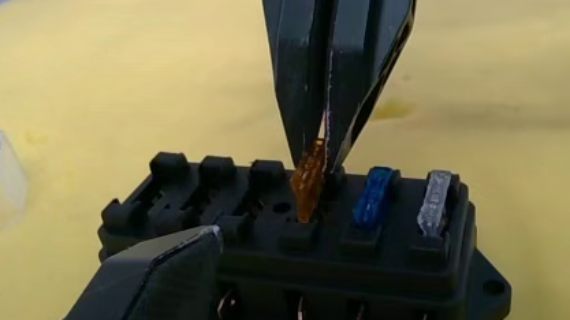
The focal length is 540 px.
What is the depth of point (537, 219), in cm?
16.5
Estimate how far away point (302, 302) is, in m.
0.126
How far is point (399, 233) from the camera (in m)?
0.125
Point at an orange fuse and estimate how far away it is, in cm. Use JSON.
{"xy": [310, 181], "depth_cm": 12.6}
